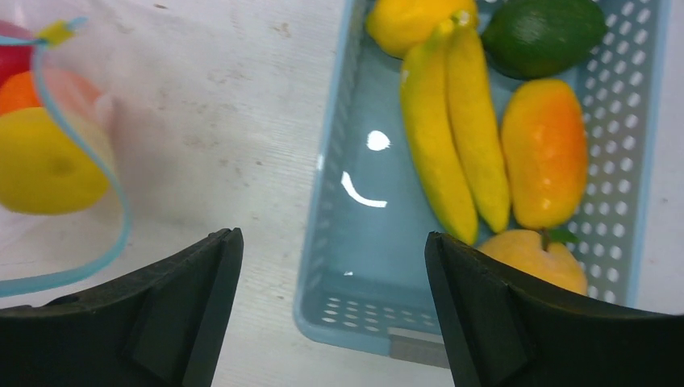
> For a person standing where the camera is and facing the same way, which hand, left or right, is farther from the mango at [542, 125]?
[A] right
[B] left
[B] left
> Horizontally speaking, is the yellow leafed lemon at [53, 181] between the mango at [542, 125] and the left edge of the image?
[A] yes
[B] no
[A] yes
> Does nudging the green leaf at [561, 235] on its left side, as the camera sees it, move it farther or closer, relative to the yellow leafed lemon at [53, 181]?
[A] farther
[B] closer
[A] farther
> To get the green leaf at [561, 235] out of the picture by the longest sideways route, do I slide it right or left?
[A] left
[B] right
[A] left
